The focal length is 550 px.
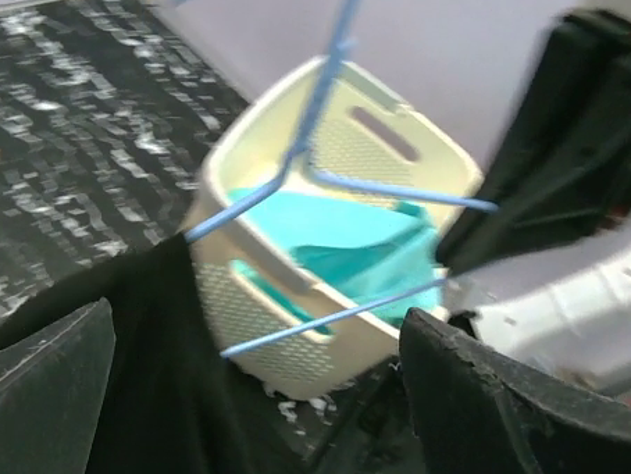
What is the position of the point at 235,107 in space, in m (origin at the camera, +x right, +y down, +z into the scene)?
(-0.130, -0.208, 0.874)

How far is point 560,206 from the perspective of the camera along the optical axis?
27.1 centimetres

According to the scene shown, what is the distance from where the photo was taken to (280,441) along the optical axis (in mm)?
543

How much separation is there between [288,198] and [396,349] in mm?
207

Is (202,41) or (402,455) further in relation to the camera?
(202,41)

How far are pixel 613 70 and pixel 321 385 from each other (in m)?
0.417

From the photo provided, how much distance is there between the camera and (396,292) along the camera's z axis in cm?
53.7

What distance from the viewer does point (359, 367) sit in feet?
1.755

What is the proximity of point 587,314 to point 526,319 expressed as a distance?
5.7 centimetres

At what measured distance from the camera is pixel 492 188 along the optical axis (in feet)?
0.909

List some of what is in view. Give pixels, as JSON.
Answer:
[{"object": "light blue wire hanger", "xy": [339, 46]}]

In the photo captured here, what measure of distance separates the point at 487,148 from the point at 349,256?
380 mm

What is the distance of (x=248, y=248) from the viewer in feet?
1.522

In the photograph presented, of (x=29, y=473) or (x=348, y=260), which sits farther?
(x=348, y=260)

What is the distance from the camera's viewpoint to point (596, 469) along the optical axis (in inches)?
2.51

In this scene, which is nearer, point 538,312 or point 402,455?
point 538,312

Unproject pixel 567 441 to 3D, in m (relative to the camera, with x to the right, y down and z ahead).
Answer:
(0.031, 0.025, 0.070)

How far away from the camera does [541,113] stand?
0.265m
